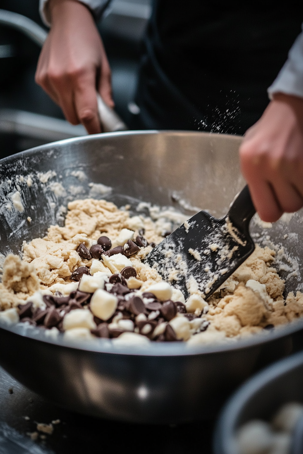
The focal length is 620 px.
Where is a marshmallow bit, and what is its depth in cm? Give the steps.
Position in the image: (131, 339)
Edges: (112, 339), (149, 339)
Size in pixels = 149 − 112 = 37 px
Actual size ≈ 3.1 cm
Distance from the camera = focal length × actual size ÷ size in pixels = 620 × 3.1 ÷ 37 = 51.9 cm
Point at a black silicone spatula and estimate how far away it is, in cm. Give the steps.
Position in the image: (206, 248)
Edges: (164, 279), (255, 212)
Size in pixels = √((255 − 164)² + (279 − 212)²) = 113 px
Actual size ≈ 12.0 cm
Distance from the camera = focal length × actual size ÷ size in pixels = 620 × 12.0 ÷ 113 = 65.8 cm
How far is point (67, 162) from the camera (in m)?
0.745
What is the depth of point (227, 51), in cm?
79.0
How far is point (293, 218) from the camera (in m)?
0.686
